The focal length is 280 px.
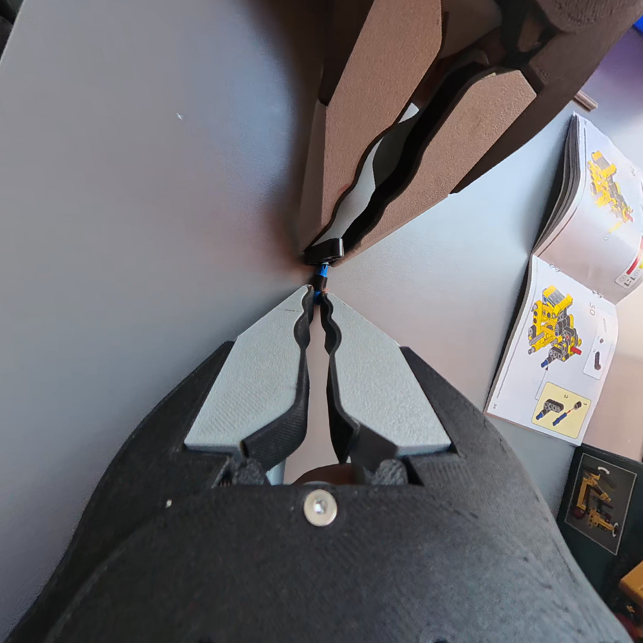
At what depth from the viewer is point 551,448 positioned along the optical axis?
8.40 inches

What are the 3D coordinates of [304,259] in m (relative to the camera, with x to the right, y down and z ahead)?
(-0.010, -0.034, 0.152)

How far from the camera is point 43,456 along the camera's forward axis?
119mm

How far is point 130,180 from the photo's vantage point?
0.415 feet

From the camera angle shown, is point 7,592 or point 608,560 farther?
point 608,560

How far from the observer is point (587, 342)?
0.214 meters

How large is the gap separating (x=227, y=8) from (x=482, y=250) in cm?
20.0

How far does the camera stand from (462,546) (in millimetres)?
46

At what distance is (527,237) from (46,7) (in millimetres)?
291

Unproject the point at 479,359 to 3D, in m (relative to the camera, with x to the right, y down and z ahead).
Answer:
(0.108, 0.026, 0.192)

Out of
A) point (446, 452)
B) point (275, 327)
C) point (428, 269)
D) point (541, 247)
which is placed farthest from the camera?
point (541, 247)

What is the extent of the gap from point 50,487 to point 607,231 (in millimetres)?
361

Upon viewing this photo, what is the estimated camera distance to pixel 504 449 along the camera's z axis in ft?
0.212

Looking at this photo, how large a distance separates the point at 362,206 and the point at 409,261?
45 millimetres

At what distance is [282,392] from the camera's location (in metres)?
0.078

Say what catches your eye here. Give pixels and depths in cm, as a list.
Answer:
- dark lego box (595, 506): 19.7 cm
- open instruction booklet (559, 345): 20.7 cm
- black beam (325, 253): 13.6 cm

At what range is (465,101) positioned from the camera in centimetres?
9.8

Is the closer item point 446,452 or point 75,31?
point 446,452
